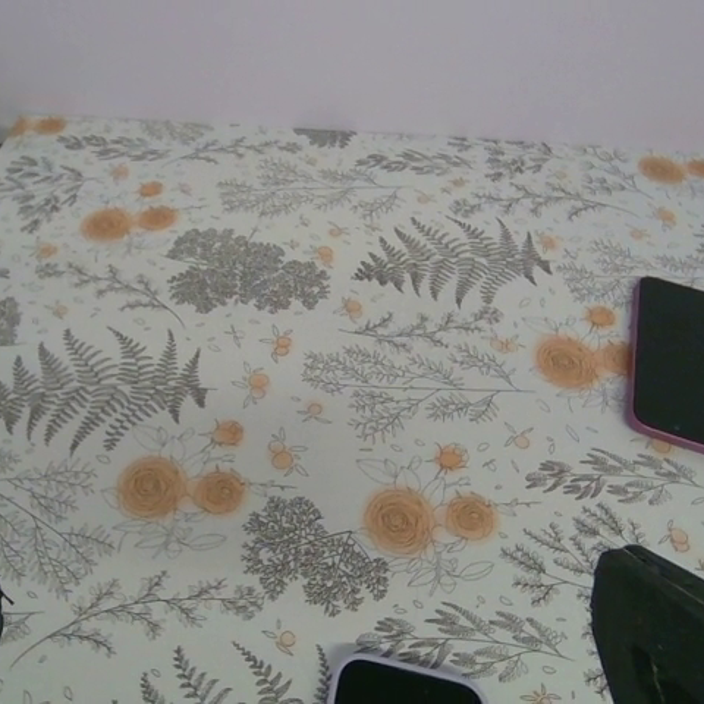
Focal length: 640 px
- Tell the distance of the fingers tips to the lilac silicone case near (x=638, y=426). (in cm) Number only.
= 37.7
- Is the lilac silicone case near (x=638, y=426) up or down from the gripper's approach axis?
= down
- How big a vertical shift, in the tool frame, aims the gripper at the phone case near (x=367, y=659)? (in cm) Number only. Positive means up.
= -19.7
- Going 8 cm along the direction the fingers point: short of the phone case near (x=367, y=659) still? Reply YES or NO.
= YES
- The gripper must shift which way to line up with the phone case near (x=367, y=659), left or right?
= right
